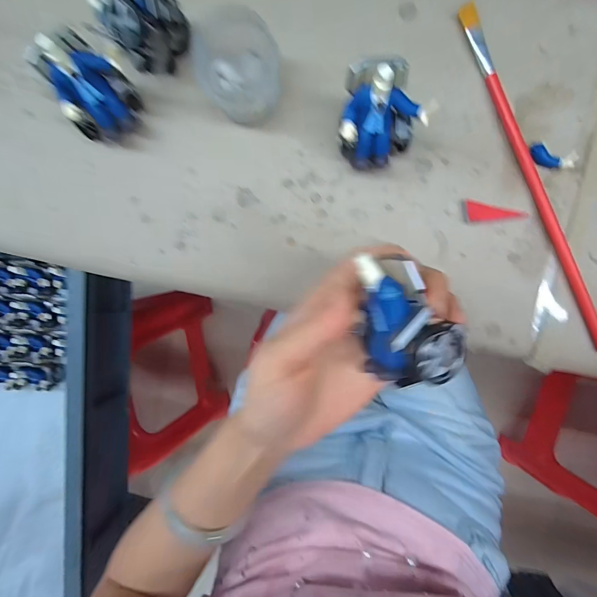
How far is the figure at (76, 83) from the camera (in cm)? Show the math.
Edges: (39, 32), (118, 137)
True size ≈ 8.9 cm
Size in the image = √((118 - 39)² + (137 - 32)²) = 131 px
Focal length ≈ 340 px
Distance from the camera = focal length × true size / size in the image = 340 × 8.9 / 131 = 23.1 cm
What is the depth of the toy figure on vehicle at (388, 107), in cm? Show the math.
Edges: (349, 163), (418, 104)
True size ≈ 5.8 cm
Size in the image = √((418 - 349)² + (163 - 104)²) = 91 px
Distance from the camera = focal length × true size / size in the image = 340 × 5.8 / 91 = 21.7 cm
